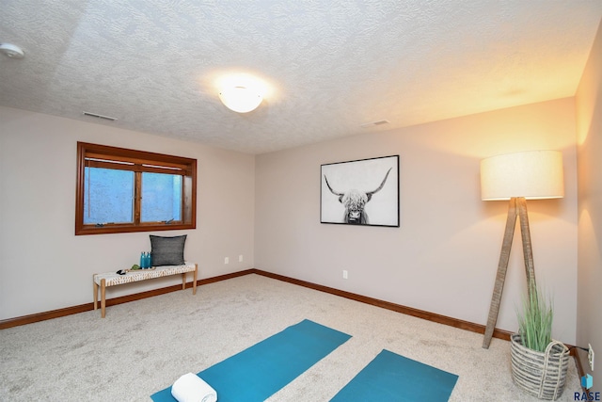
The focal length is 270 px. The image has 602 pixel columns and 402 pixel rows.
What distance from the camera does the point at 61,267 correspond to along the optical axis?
3.27m

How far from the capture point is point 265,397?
6.16 ft

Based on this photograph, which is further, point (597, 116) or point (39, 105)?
point (39, 105)

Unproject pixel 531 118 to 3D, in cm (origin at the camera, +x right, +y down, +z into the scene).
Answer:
(227, -82, 267)

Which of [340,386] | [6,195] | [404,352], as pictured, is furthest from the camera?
[6,195]

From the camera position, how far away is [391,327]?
3.00 meters

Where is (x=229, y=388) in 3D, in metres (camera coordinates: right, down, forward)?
(-0.52, 1.36, 1.97)

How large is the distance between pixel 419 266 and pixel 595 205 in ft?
5.88

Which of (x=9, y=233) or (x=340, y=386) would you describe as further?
(x=9, y=233)

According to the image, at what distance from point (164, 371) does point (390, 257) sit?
2.75 metres

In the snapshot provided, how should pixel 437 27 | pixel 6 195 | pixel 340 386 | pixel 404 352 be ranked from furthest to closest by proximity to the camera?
pixel 6 195 > pixel 404 352 > pixel 340 386 > pixel 437 27

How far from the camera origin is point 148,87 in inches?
95.7

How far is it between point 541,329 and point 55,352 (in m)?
3.97

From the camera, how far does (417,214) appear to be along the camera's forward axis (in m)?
3.37

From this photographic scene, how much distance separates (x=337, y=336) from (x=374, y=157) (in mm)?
2313

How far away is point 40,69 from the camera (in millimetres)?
2127

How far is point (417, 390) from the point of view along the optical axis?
198cm

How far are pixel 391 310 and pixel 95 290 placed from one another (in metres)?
3.74

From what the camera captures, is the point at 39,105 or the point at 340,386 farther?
the point at 39,105

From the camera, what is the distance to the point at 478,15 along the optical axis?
4.94 feet

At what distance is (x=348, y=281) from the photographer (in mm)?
3998

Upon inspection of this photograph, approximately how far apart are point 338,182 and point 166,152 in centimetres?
268

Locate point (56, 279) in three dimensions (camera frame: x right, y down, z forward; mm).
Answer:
(-2913, 932, 3230)
